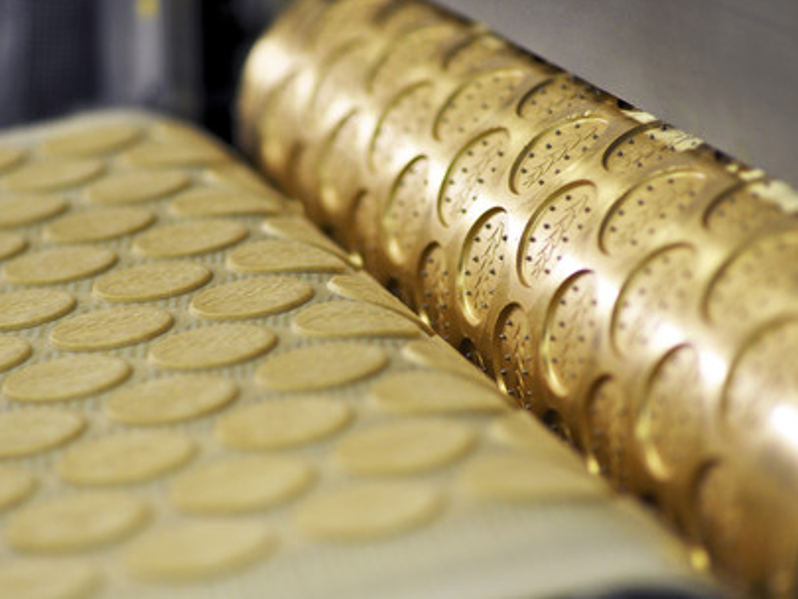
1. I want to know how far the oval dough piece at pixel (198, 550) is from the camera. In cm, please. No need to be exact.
~79 cm
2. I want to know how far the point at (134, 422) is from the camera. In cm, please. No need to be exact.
~88 cm
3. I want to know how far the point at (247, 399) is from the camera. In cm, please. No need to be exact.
~89 cm
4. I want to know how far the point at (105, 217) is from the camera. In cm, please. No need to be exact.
~111 cm
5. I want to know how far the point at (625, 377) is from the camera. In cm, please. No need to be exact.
~88 cm
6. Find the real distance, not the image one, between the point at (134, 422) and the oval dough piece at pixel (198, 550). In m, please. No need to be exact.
~0.11 m
